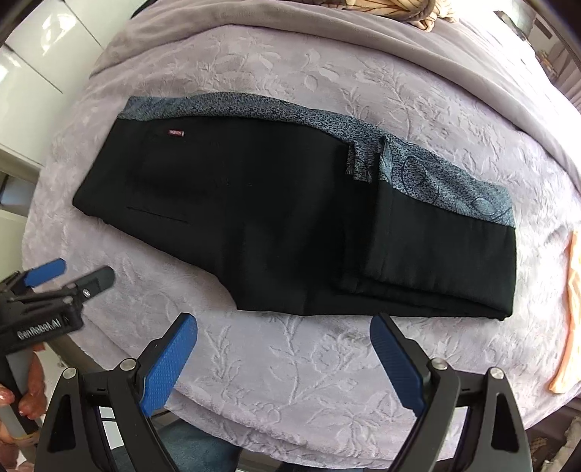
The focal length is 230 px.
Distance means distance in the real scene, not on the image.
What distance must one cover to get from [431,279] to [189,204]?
0.783 ft

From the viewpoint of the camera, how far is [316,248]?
19.6cm

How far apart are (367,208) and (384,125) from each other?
122mm

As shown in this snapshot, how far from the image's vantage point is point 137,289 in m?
0.207

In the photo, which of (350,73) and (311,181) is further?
(350,73)

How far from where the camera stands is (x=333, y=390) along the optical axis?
0.181 m

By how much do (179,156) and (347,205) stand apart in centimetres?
18.1

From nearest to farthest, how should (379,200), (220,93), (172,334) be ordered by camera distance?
1. (172,334)
2. (379,200)
3. (220,93)

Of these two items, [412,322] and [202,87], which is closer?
[412,322]

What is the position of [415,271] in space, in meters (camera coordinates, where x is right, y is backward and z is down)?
(0.106, -0.175, 0.029)

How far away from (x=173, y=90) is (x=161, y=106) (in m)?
0.035

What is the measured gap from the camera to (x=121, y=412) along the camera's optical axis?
38 millimetres

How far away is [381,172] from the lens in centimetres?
18.8

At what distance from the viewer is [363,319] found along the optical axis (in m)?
0.197

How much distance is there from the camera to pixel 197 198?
21.3 centimetres

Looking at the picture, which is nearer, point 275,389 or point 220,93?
point 275,389

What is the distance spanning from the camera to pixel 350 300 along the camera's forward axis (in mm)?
186

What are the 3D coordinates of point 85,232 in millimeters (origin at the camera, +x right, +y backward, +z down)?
(-279, -224, -9)

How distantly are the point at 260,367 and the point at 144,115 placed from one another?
339 millimetres

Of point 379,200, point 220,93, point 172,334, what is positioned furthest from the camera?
point 220,93

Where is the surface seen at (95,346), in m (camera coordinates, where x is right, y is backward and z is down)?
(-0.251, -0.193, 0.138)

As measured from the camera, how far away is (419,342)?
0.620ft

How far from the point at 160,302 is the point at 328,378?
0.183 metres
